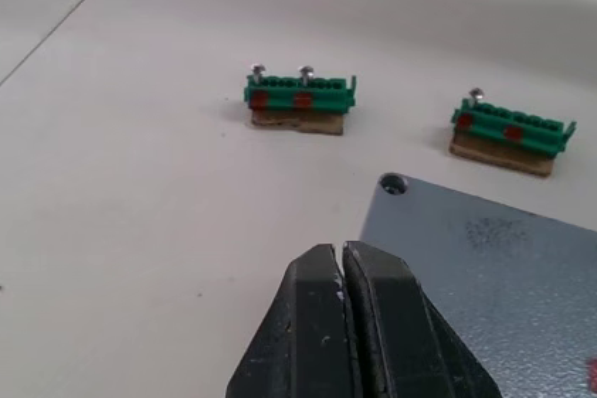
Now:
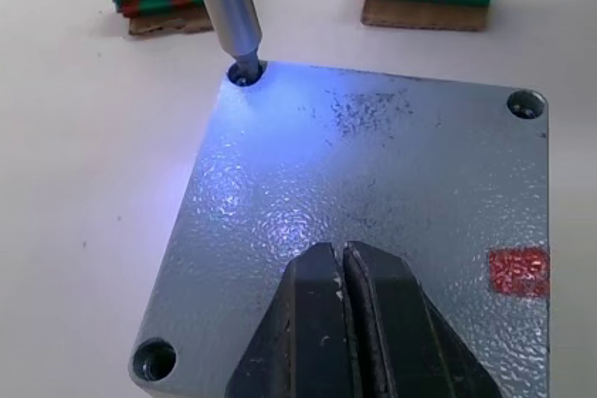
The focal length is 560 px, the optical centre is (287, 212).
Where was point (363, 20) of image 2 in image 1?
[451, 149]
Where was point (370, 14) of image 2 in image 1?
[457, 146]
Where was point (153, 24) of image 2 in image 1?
[274, 119]
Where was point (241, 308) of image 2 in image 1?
hidden
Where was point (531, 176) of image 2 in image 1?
out of view
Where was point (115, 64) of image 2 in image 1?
[236, 146]
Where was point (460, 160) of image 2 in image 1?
[557, 286]
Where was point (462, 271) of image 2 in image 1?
[560, 374]
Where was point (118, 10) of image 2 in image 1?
[245, 102]
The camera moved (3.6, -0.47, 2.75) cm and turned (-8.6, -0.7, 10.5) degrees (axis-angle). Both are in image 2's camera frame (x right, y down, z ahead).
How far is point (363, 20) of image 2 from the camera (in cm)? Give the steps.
Match in image 1: (451, 149)
Lens distortion: small
Without the rotation = (451, 149) rotated by (8.6, 0.7, -10.5) degrees = (441, 31)
Parallax in x = 441 - 363 = 78 px
Pixels from centre = 441 - 287 = 154 px
Depth = (focal length * move right - pixels from centre * move ahead) / parallax = (560 * 3.6 - 154 * 2.75) / 78 = (2016 - 423.5) / 78 = 1592.5 / 78 = 20.4 cm
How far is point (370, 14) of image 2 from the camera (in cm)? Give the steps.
Match in image 1: (457, 146)
Lens distortion: small
Without the rotation = (457, 146) rotated by (8.6, 0.7, -10.5) degrees = (447, 26)
Parallax in x = 447 - 370 = 77 px
Pixels from centre = 447 - 287 = 160 px
Depth = (focal length * move right - pixels from centre * move ahead) / parallax = (560 * 3.6 - 160 * 2.75) / 77 = (2016 - 440) / 77 = 1576 / 77 = 20.5 cm
